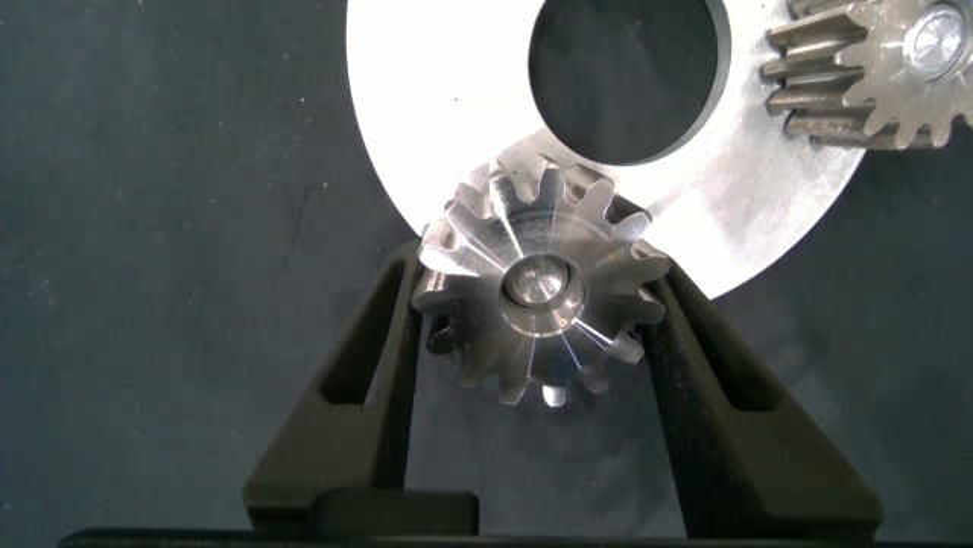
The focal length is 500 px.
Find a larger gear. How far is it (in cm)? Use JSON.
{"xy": [535, 299], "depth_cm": 10.0}
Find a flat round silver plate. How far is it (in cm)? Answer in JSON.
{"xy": [441, 113], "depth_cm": 12.4}
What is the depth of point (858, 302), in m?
0.154
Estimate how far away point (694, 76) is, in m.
0.132
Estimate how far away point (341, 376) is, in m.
0.084
